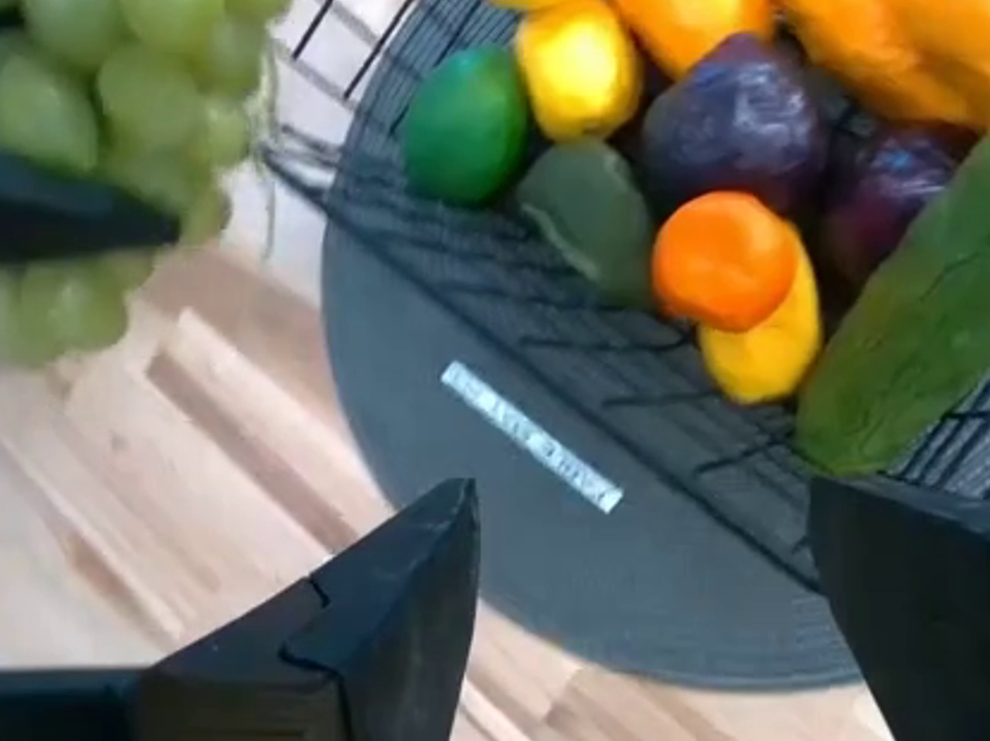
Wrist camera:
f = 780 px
What move in the gripper's own frame would carry the fingertips to the small orange?
Answer: 33 mm to the right; 9 mm up; 135 mm forward
How distant is the green cucumber at (979, 273) from the gripper fingertips?
Answer: ~135 mm
